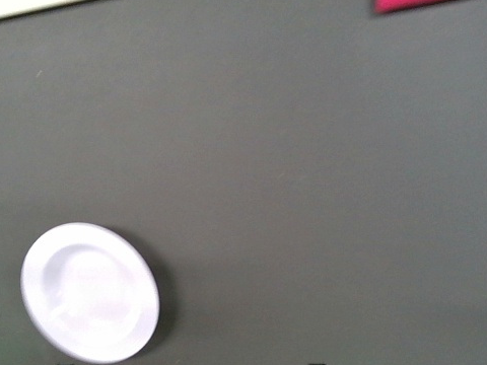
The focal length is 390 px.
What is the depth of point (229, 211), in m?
0.523
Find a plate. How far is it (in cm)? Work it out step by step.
Position in the image: (89, 290)
Edges: (36, 240), (143, 346)
Span in the image = √((143 − 36)² + (346 − 240)²) = 151 px
Physical span ≈ 22.0 cm
Depth = focal length × physical span / span in the image = 390 × 22.0 / 151 = 56.8 cm
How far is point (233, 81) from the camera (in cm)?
47.7
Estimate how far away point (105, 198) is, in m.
0.560
